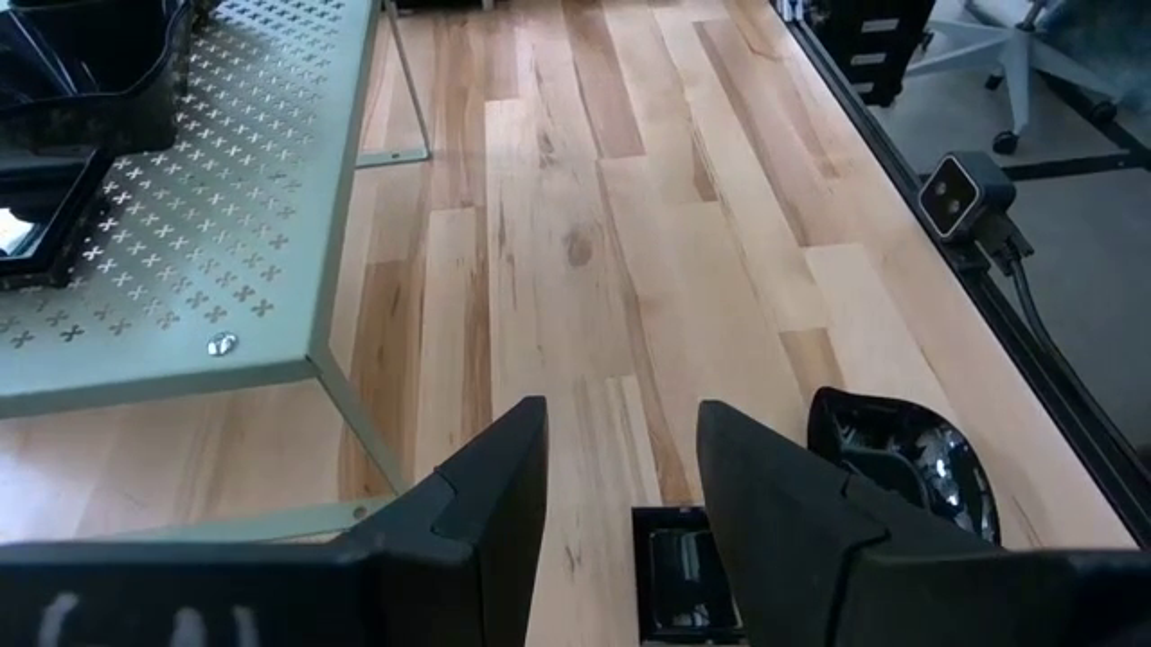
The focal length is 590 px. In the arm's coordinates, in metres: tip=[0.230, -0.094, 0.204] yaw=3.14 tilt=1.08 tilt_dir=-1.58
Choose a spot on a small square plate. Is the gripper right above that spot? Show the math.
Small square plate: pixel (680, 577)
Spot straight below the gripper: below the image
Offset right in the image ≈ 0.038 m
Offset up in the image ≈ 0.036 m
Image right, in the arm's axes = (cos(yaw), sin(yaw)) = (cos(3.14), sin(3.14)) = (-1.000, 0.002)
Image up, in the arm's axes = (-sin(yaw), cos(yaw)) = (-0.002, -1.000)
Move = offset right × image right + offset up × image up = 0.038 × (-1.000, 0.002) + 0.036 × (-0.002, -1.000) = (-0.038, -0.036) m
Target = tip + move = (0.230, -0.094) + (-0.038, -0.036) = (0.192, -0.130) m
Distance to move = √((-0.038)² + (-0.036)²) = 0.052 m
Lined up (within 0.02 m)? 0.052 ≥ 0.02, so no
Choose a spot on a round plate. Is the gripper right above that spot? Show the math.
Round plate: pixel (900, 464)
Spot straight below the gripper: below the image
Offset right in the image ≈ 0.151 m
Offset up in the image ≈ 0.085 m
Image right, in the arm's axes = (cos(yaw), sin(yaw)) = (cos(3.14), sin(3.14)) = (-1.000, 0.002)
Image up, in the arm's axes = (-sin(yaw), cos(yaw)) = (-0.002, -1.000)
Move = offset right × image right + offset up × image up = 0.151 × (-1.000, 0.002) + 0.085 × (-0.002, -1.000) = (-0.151, -0.085) m
Target = tip + move = (0.230, -0.094) + (-0.151, -0.085) = (0.079, -0.179) m
Distance to move = √((-0.151)² + (-0.085)²) = 0.173 m
Lined up (within 0.02 m)? 0.173 ≥ 0.02, so no
